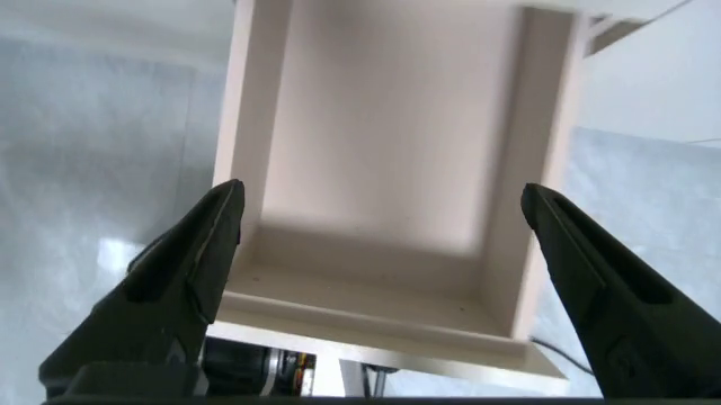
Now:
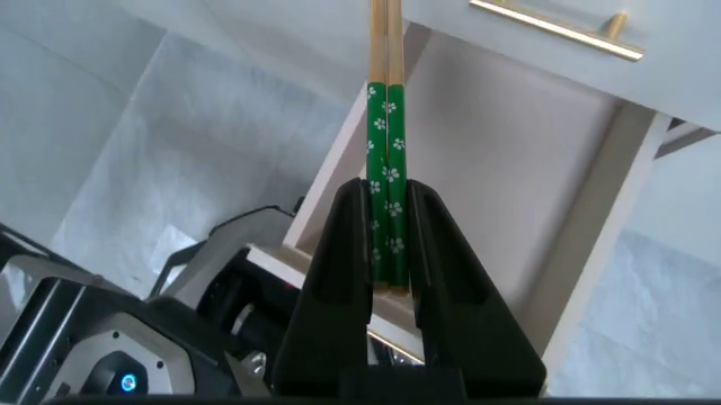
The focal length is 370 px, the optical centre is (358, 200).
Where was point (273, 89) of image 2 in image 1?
[140, 73]
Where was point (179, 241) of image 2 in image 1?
[103, 276]
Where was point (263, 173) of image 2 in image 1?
[167, 175]
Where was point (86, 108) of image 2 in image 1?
out of view
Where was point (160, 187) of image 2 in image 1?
[53, 225]
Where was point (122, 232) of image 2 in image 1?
[30, 288]
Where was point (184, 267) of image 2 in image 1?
hidden
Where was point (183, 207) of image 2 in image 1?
[90, 239]
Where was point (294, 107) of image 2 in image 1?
[174, 88]
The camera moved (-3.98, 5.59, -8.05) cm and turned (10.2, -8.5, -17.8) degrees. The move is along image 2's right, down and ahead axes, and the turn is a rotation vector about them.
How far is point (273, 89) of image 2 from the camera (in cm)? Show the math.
Same point in image 1: (140, 73)
Lens distortion: small
With the camera's turn undone = (140, 73) rotated by (-10.2, 8.5, 17.8) degrees = (250, 103)
Disparity in x = 250 − 273 = -23 px
Pixels from centre = 250 − 358 = -108 px
Depth = (focal length × move right − pixels from centre × move ahead) / disparity = (370 × (-3.98) − (-108) × (-8.05)) / (-23) = (-1472.6 − 869.4) / (-23) = -2342 / (-23) = 101.8 cm
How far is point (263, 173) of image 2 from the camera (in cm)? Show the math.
Same point in image 1: (167, 175)
Lens distortion: small
With the camera's turn undone = (167, 175) rotated by (-10.2, 8.5, 17.8) degrees = (238, 194)
Disparity in x = 238 − 263 = -25 px
Pixels from centre = 238 − 358 = -120 px
Depth = (focal length × move right − pixels from centre × move ahead) / disparity = (370 × (-3.98) − (-120) × (-8.05)) / (-25) = (-1472.6 − 966) / (-25) = -2438.6 / (-25) = 97.5 cm
